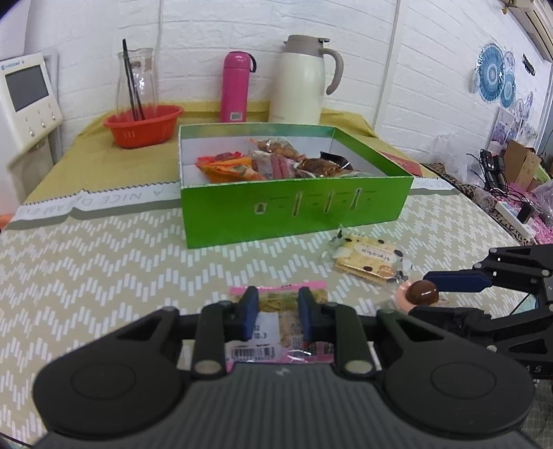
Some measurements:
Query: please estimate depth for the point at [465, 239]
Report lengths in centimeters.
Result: 33.2 cm
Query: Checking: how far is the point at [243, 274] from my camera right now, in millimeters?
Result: 231 mm
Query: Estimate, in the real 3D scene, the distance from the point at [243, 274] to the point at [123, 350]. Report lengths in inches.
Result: 6.8 in
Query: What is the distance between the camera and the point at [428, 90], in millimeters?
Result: 751 mm
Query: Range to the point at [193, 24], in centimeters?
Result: 44.7 cm
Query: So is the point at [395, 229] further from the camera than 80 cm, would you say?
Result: no
